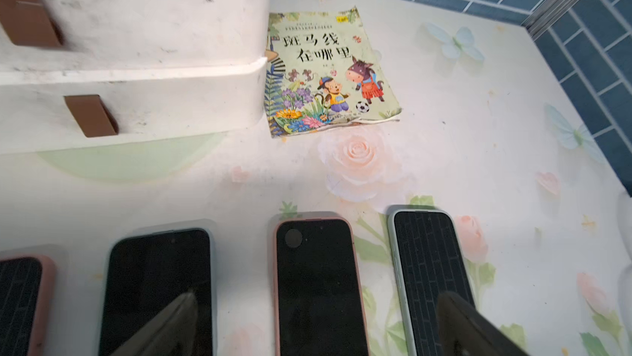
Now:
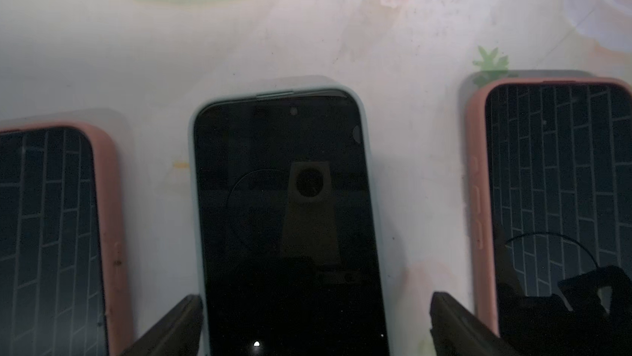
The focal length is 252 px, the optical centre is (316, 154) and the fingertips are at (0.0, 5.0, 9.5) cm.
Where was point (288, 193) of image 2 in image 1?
[163, 288]
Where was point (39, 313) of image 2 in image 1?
out of view
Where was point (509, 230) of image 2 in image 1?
[287, 301]
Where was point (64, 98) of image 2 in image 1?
[29, 239]
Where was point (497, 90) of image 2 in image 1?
[282, 224]
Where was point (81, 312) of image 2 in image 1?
out of view
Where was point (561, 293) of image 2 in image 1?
[316, 339]
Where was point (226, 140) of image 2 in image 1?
[130, 259]
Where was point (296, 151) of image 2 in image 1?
[171, 263]
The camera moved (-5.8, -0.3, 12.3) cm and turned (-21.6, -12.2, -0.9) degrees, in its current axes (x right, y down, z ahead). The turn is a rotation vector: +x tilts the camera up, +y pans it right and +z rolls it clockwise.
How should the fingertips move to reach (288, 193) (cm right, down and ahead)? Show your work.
In image 1: (163, 288)
Lens distortion: small
With the camera's turn undone = (163, 288) rotated by (21.6, 12.2, 0.9) degrees = (240, 174)
Parallax in x = 240 - 288 = -48 px
Pixels from centre = 240 - 316 = -76 px
Depth = (focal length * move right - pixels from centre * move ahead) / parallax = (252 * (-5.8) - (-76) * 12.3) / (-48) = (-1461.6 - (-934.8)) / (-48) = -526.8 / (-48) = 11.0 cm
Right of the camera = (x - centre x) * depth / focal length = (288 - 316) * 11.0 / 252 = -1.2 cm
Down from the camera = (y - centre y) * depth / focal length = (193 - 154) * 11.0 / 252 = 1.7 cm
Offset = (right, down, depth) - fingertips = (-1.2, 1.7, 11.0) - (0.0, 5.0, 9.5) = (-1.2, -3.3, 1.5) cm
If I closed now, would that point be between the fingertips? no
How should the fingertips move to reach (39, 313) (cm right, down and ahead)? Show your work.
In image 1: out of view, so can't triangulate
Depth: about 9.6 cm
Right of the camera: about -10.6 cm
Down from the camera: about 5.6 cm
Offset = (right, down, depth) - fingertips = (-10.6, 5.6, 9.6) - (0.0, 5.0, 9.5) = (-10.6, 0.6, 0.1) cm
If I closed now, would that point be between the fingertips? no
